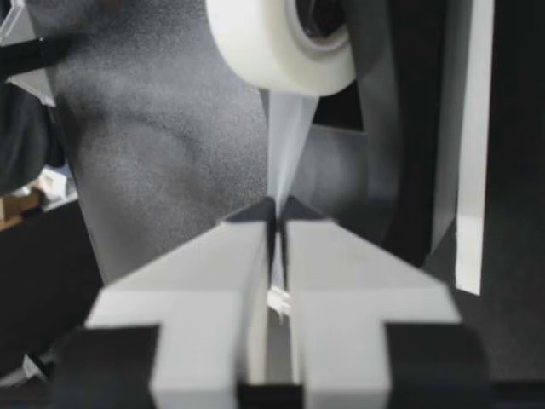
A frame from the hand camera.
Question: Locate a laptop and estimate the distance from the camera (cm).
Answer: I can't spot any laptop.

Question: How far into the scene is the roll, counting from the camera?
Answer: Maybe 12.7cm.

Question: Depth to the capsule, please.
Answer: There isn't a capsule in this view.

